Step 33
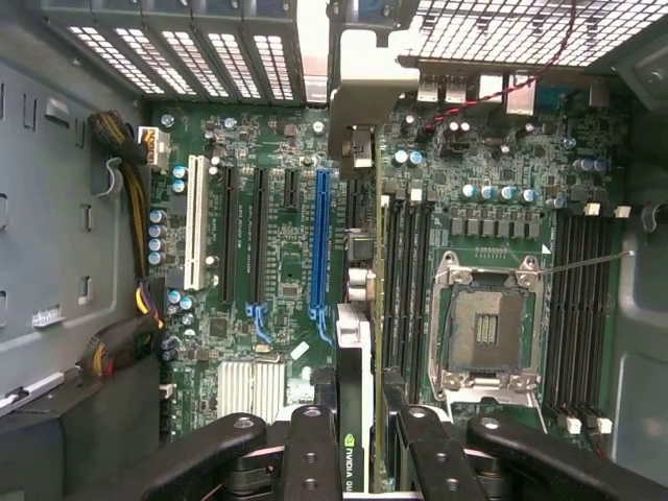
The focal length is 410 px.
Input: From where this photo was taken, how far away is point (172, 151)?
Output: 27.2 centimetres.
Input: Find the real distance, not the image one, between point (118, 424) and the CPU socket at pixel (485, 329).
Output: 22.9 centimetres.
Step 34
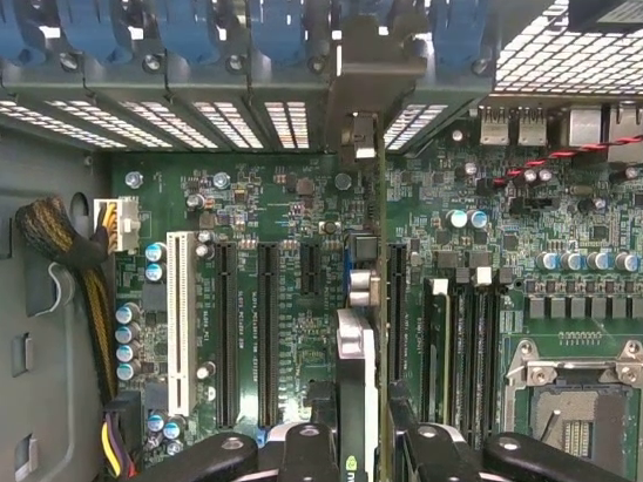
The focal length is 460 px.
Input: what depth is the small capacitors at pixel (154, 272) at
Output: 21.9 centimetres.
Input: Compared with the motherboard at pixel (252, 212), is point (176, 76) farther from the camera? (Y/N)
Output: N.
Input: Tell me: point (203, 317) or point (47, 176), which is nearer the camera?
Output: Point (47, 176).
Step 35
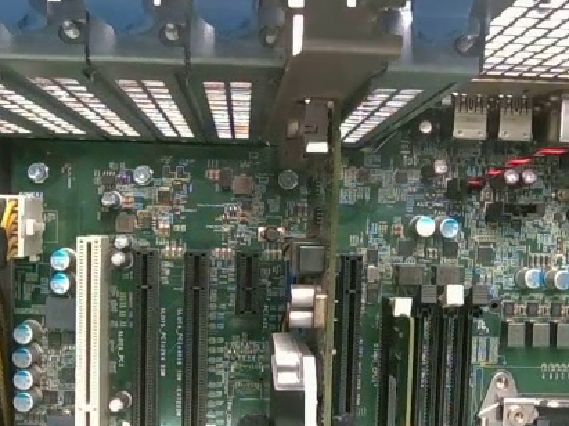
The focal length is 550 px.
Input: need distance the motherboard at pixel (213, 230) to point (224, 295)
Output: 2.7 centimetres.
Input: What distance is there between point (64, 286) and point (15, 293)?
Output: 2.3 centimetres.
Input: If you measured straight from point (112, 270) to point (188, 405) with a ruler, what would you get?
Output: 6.4 centimetres.
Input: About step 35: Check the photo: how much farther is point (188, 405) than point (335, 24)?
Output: 10.7 centimetres.
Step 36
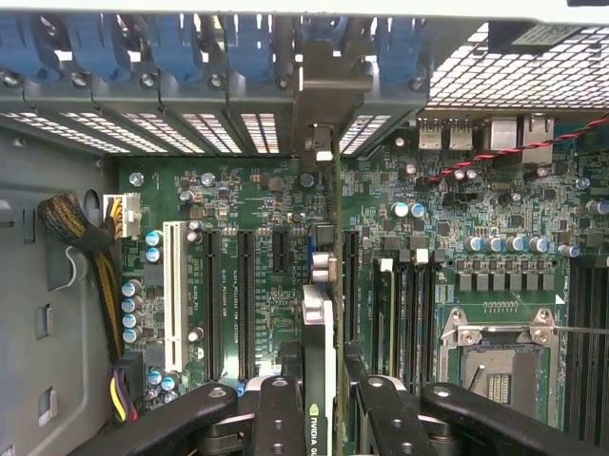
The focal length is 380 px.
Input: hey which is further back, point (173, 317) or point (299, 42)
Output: Point (173, 317).
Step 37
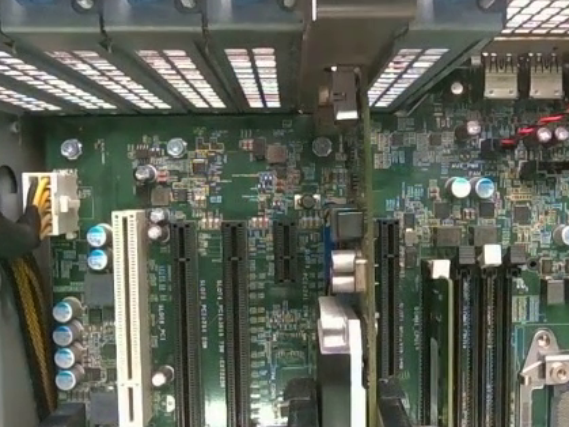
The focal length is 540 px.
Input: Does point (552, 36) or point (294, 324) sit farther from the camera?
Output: Point (294, 324).
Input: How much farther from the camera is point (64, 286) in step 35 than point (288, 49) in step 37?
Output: 8.5 centimetres.
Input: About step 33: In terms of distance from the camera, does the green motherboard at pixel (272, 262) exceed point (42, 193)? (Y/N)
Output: Y.
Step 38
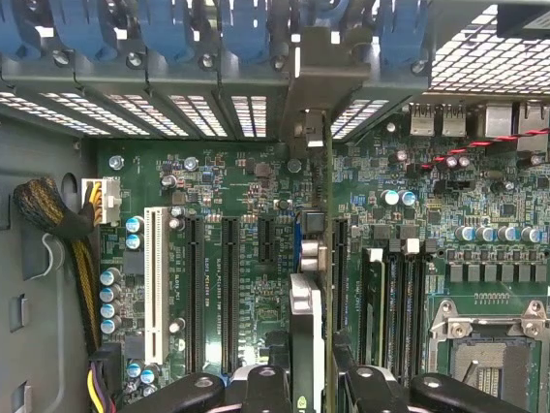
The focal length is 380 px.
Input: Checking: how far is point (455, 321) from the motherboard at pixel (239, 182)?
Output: 15.2 centimetres.
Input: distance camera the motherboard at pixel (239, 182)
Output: 22.2 centimetres.
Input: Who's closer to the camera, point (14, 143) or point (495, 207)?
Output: Point (14, 143).
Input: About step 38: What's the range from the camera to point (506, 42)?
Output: 12.9 centimetres.
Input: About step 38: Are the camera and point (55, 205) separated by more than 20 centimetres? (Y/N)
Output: N.
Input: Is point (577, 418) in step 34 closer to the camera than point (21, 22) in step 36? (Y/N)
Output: N.
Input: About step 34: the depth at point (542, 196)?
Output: 22.4 centimetres.
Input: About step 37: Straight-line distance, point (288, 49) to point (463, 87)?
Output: 11.5 centimetres.
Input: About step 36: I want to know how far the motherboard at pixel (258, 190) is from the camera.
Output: 22.3 centimetres.
